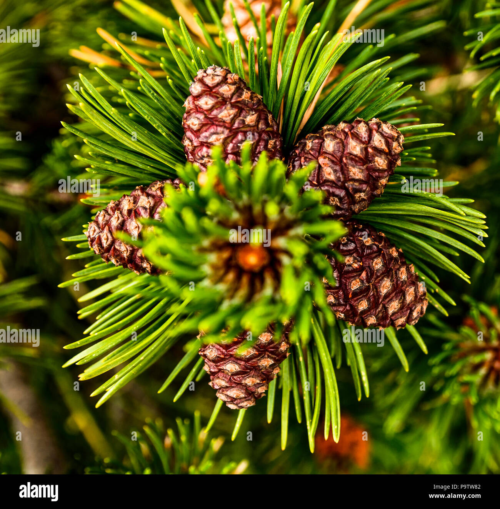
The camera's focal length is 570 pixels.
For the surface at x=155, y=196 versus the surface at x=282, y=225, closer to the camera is the surface at x=282, y=225.
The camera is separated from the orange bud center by 16.3 centimetres.
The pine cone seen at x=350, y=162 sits 17.9 centimetres from the camera.
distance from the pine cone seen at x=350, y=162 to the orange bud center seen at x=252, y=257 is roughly 4.6 centimetres
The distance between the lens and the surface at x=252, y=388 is 19.1 centimetres.
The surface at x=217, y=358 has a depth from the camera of 19.0 centimetres.
